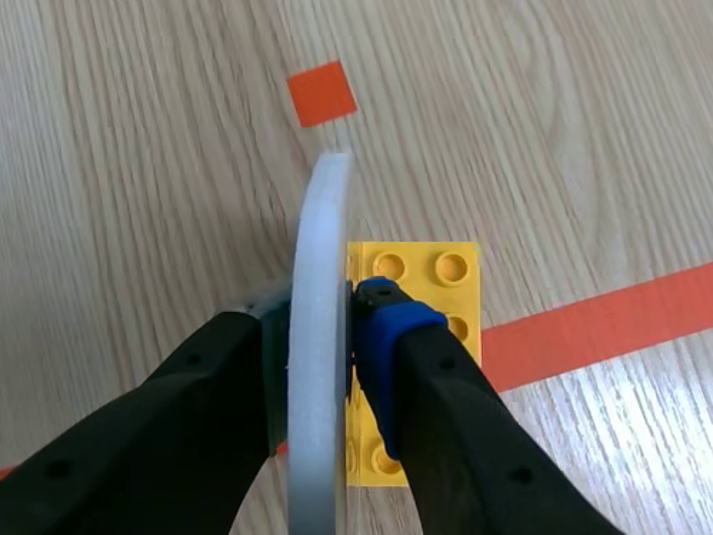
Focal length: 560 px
**How far off is the table near (x=610, y=116) from whoever took this picture, in inches? A rough figure will do. Tell me briefly.**
It's about 8 inches away.

**Quick check: how far is the table near (x=610, y=116) from the yellow brick near (x=417, y=266), in inches? A rough figure will do. Tell me briefly.**
It comes to 4 inches.

**From the camera, how far is the white disc near (x=319, y=416), in inches? A rough figure will do. Tell me briefly.**
About 3 inches from the camera.

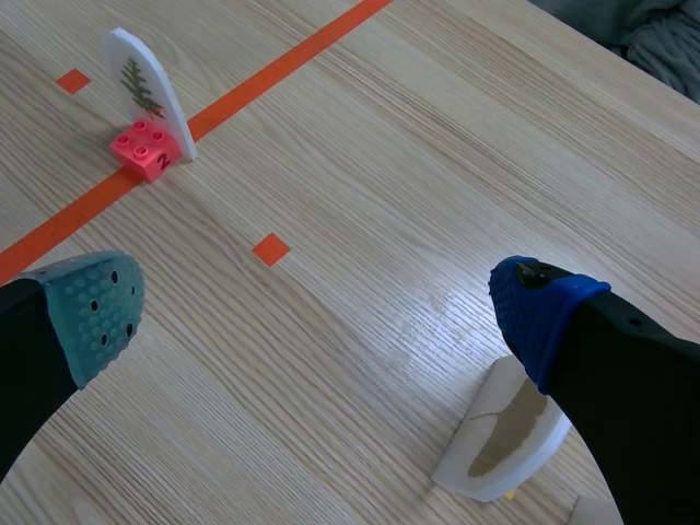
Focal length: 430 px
**How far off is the spot at pixel (x=456, y=276) from whoever took this picture, in inches? A rough figure will do. Tell me briefly.**
It's about 12 inches away.

**Quick check: how far is the spot at pixel (x=456, y=276) from the fern card near (x=143, y=88), in inches? A rough figure will do. Tell me briefly.**
It comes to 10 inches.

**From the camera, how far is the fern card near (x=143, y=88), in inches? A rough figure will do. Tell me briefly.**
About 11 inches from the camera.

